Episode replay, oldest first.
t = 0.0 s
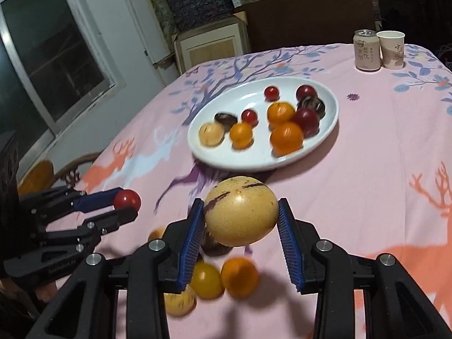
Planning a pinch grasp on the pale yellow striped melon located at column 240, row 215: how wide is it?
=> The pale yellow striped melon located at column 240, row 215: about 3.8cm.
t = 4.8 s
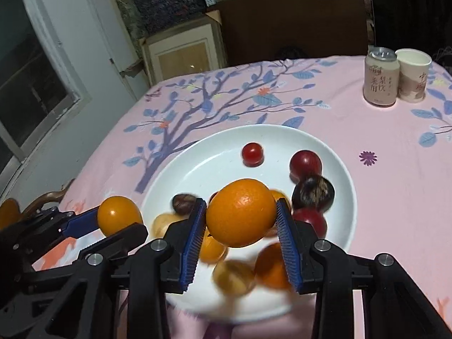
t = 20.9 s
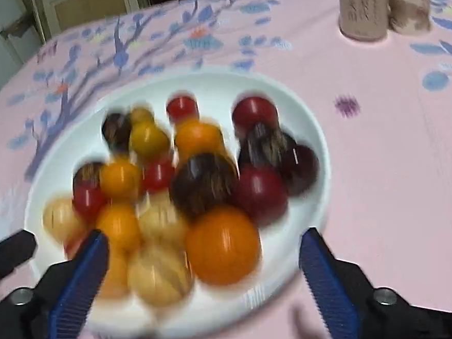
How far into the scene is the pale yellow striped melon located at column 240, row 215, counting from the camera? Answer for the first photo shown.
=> Approximately 10.1cm.
